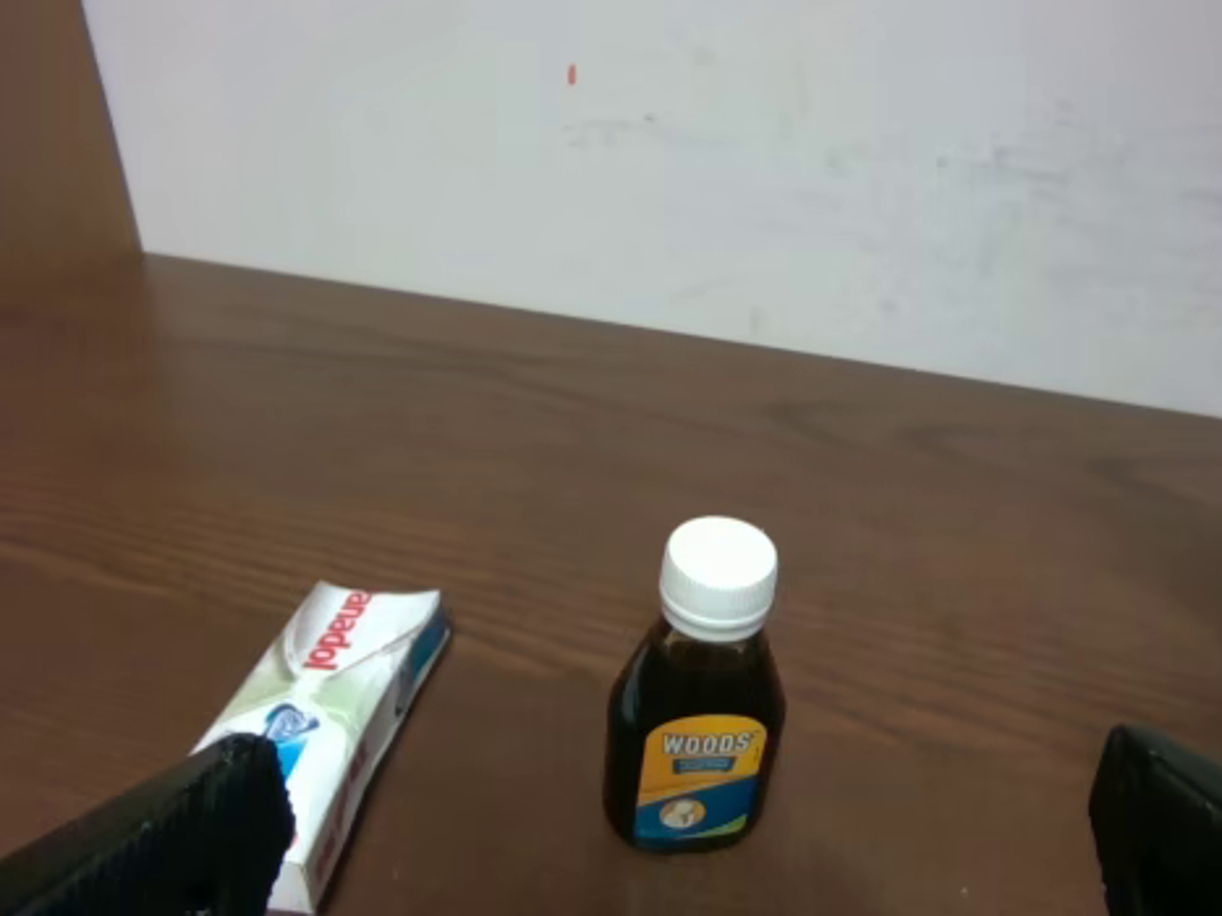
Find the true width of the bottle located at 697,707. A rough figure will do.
About 5 centimetres.
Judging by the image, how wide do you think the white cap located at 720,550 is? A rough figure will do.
About 3 centimetres.
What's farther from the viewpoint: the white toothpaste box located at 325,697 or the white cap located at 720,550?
The white toothpaste box.
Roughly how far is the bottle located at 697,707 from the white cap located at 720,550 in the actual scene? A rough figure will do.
About 5 centimetres.
